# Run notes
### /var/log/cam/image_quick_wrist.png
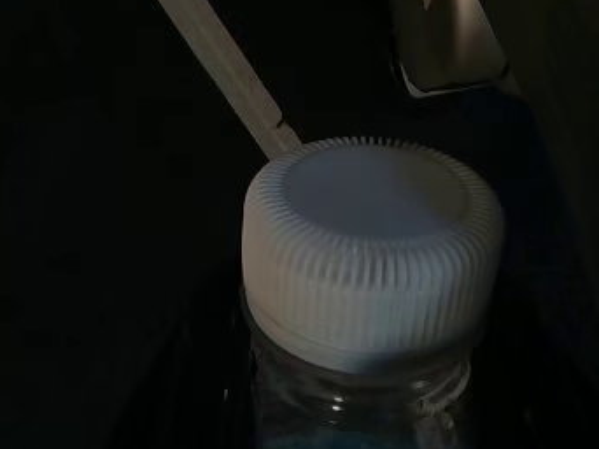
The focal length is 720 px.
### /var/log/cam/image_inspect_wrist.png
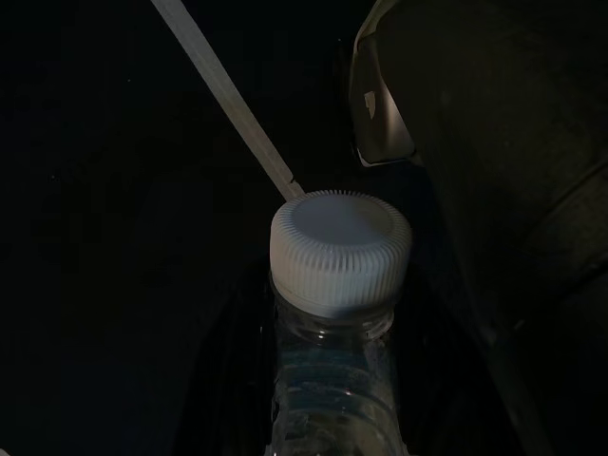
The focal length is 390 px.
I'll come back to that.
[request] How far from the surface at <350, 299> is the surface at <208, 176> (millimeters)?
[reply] about 343 mm
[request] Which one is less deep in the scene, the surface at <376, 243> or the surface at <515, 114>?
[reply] the surface at <376, 243>
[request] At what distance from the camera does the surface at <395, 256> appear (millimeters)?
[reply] about 71 mm
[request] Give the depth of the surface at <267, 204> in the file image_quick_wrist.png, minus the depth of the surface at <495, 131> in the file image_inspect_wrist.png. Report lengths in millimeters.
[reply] -22 mm
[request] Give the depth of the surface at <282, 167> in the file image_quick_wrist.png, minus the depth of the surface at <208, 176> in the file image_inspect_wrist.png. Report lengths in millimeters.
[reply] -309 mm
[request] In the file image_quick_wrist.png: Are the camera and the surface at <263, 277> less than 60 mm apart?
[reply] no
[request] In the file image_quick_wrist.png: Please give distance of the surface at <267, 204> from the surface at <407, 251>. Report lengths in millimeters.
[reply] about 16 mm
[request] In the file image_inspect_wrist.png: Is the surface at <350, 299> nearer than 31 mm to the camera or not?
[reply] no
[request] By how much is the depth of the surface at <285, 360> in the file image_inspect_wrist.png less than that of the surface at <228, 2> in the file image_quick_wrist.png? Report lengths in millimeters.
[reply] 320 mm
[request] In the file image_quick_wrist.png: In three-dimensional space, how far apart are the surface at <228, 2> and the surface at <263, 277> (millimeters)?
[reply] about 346 mm
